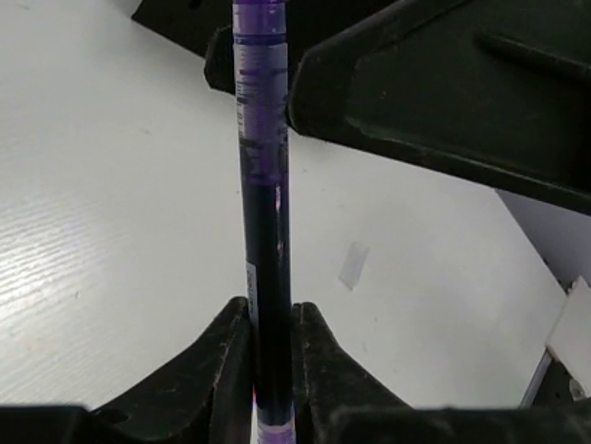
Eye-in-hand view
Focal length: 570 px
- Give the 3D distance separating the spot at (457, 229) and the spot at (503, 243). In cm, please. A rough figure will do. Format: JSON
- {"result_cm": 9}
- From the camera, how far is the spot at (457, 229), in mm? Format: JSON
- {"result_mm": 584}
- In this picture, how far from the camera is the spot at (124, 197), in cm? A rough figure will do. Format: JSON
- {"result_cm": 34}
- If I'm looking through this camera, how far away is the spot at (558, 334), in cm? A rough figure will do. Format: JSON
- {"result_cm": 61}
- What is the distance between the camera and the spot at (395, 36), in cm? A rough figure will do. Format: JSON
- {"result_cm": 10}
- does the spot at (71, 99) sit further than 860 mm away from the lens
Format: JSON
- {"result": false}
